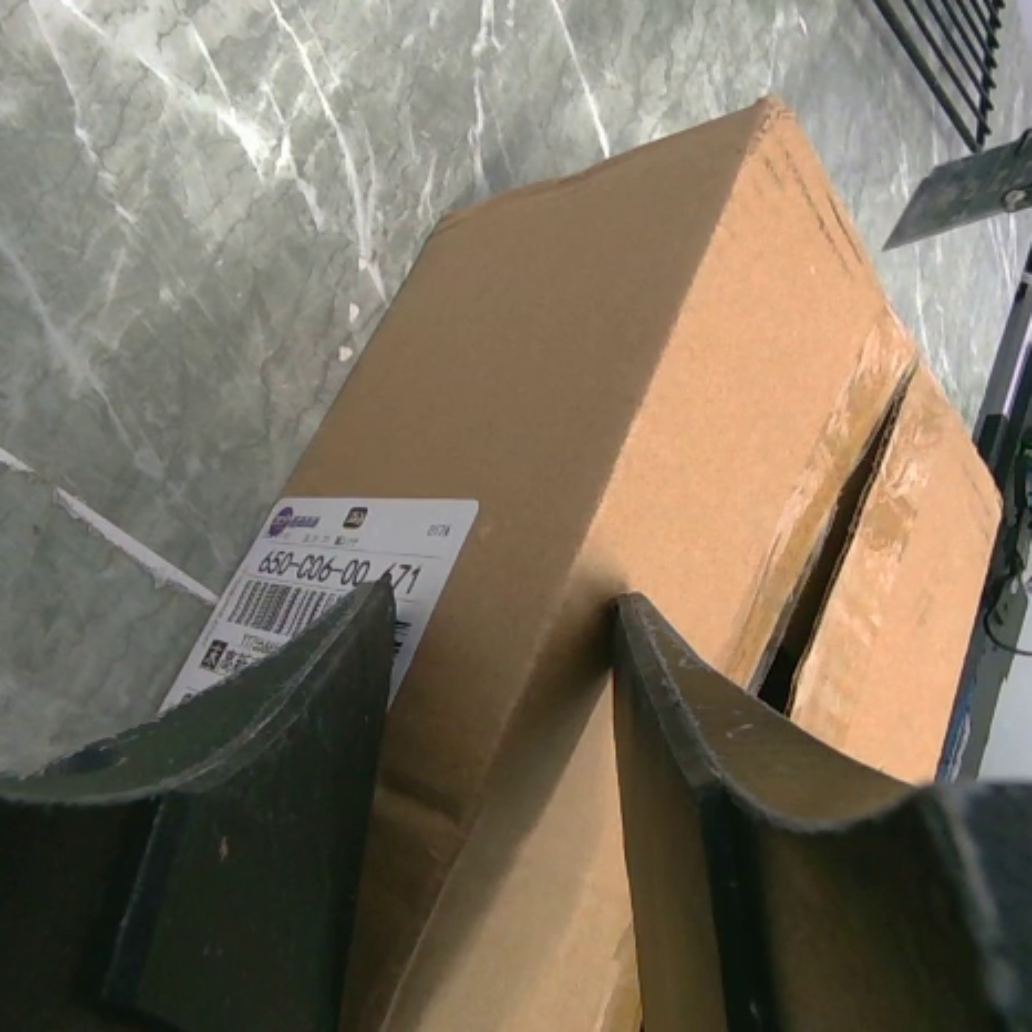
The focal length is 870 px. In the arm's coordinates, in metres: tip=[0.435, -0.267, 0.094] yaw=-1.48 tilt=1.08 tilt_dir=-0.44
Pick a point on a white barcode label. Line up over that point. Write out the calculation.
White barcode label: pixel (322, 545)
Going straight down, the gripper lands at: (498, 609)
Offset right in the picture ≈ -0.003 m
Offset up in the picture ≈ 0.008 m
Picture right, in the arm's axes = (cos(yaw), sin(yaw)) = (cos(-1.48), sin(-1.48)) = (0.091, -0.996)
Picture up, in the arm's axes = (-sin(yaw), cos(yaw)) = (0.996, 0.091)
Move = offset right × picture right + offset up × picture up = -0.003 × (0.091, -0.996) + 0.008 × (0.996, 0.091) = (0.008, 0.004) m
Goal = tip + move = (0.435, -0.267) + (0.008, 0.004) = (0.443, -0.263) m
Distance to move = √(0.008² + 0.004²) = 0.009 m
Lined up before moving (within 0.02 m)? 0.009 < 0.02, so yes
